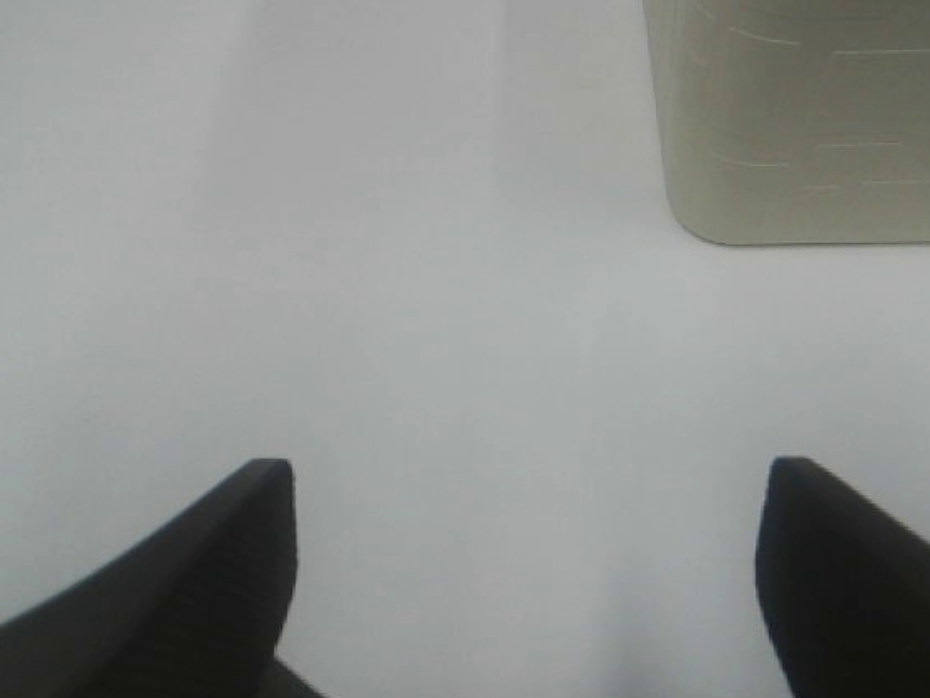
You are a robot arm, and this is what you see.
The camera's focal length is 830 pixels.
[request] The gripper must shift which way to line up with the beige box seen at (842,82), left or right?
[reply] right
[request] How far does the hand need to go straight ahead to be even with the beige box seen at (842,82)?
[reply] roughly 21.7 centimetres
